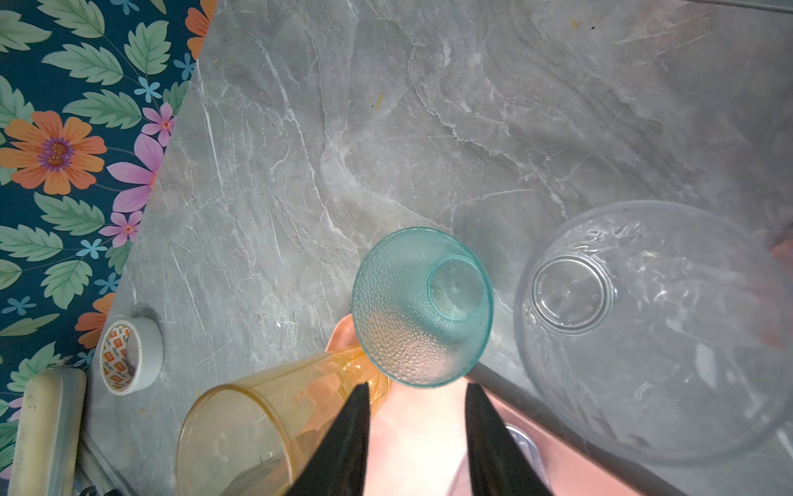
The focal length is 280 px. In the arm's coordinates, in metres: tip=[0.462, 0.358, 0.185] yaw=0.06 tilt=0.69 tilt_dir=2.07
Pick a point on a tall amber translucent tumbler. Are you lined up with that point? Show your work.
Tall amber translucent tumbler: pixel (257, 424)
Where the gripper would land if lowered straight down: (472, 325)
Offset right in the image ≈ -0.093 m
Offset up in the image ≈ -0.031 m
Image right, in the arm's axes = (cos(yaw), sin(yaw)) = (cos(0.06), sin(0.06)) = (0.998, 0.060)
Image up, in the arm's axes = (-sin(yaw), cos(yaw)) = (-0.060, 0.998)
Move = offset right × image right + offset up × image up = -0.093 × (0.998, 0.060) + (-0.031) × (-0.060, 0.998) = (-0.091, -0.037) m
Target = tip + move = (0.462, 0.358) + (-0.091, -0.037) = (0.371, 0.321) m
Length of the move = √((-0.091)² + (-0.037)²) = 0.098 m
Lined up (within 0.02 m)? 0.098 ≥ 0.02, so no
